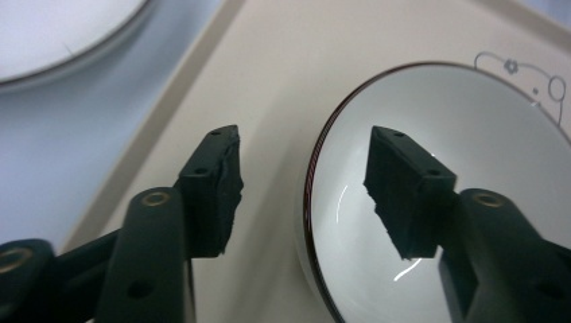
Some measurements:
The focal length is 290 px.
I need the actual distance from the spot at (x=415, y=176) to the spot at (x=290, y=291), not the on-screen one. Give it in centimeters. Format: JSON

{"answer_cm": 9.4}

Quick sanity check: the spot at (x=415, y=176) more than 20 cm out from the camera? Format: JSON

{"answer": false}

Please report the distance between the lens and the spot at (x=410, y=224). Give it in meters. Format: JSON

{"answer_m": 0.077}

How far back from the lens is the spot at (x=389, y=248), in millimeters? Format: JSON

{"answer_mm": 156}

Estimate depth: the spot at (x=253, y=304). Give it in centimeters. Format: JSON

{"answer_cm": 13.7}

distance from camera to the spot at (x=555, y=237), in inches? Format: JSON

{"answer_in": 5.5}

